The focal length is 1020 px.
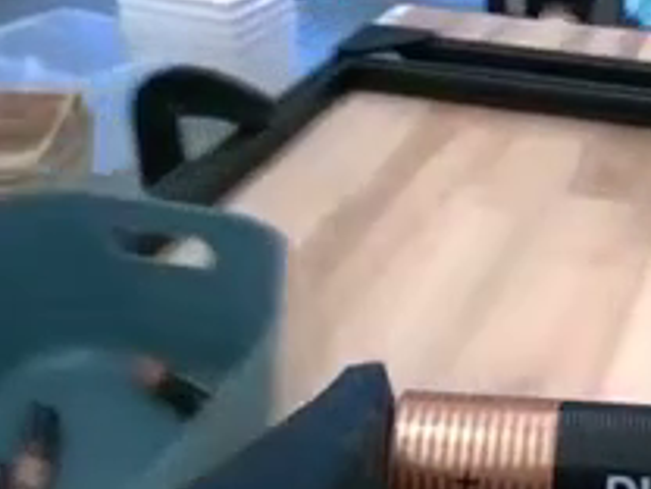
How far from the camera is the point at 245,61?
107.18 inches

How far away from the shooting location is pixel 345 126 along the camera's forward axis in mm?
689

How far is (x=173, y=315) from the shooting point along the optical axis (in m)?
0.45

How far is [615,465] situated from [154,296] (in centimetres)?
37.4

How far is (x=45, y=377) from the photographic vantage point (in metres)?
0.47

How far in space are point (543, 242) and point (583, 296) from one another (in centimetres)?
5.6

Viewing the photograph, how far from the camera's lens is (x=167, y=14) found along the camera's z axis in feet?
9.03

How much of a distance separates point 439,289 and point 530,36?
1.223ft

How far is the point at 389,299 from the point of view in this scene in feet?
1.66

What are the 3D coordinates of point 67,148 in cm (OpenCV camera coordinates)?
(-50.9, -19.4, 223.0)

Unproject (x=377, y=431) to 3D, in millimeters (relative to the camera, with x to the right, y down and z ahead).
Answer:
(5, 16, 90)

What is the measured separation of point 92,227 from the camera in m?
0.45

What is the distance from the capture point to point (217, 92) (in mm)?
658

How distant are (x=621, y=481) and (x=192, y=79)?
593 millimetres

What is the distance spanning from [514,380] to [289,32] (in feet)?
8.20

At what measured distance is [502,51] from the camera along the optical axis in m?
0.75

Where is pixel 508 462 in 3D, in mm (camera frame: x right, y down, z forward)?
(17, 21, 94)
